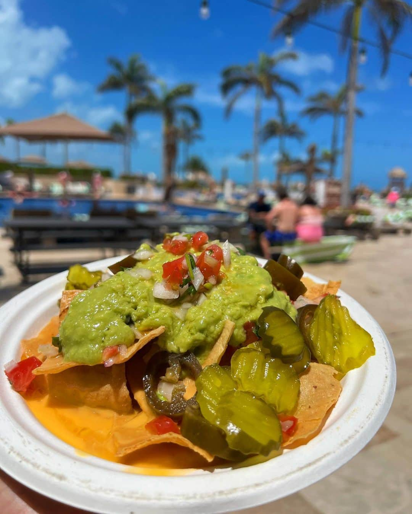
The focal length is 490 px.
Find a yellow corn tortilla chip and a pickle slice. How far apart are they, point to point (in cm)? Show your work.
Yellow corn tortilla chip: pixel (118, 358), depth ≈ 19.2 cm
Pickle slice: pixel (338, 336), depth ≈ 20.9 cm
Difference in the image plane ≈ 9.1 cm
Depth difference = 20.9 - 19.2 = 1.7 cm
Distance = √(difference in the image plane² + depth difference²) = √(9.1² + 1.7²) = 9.3 cm
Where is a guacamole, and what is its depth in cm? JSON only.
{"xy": [150, 312], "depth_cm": 20.7}
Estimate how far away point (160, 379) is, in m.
0.20
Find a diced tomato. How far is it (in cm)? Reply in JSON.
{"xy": [23, 374], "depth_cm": 20.7}
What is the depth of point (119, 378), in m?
0.20
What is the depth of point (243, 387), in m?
0.18
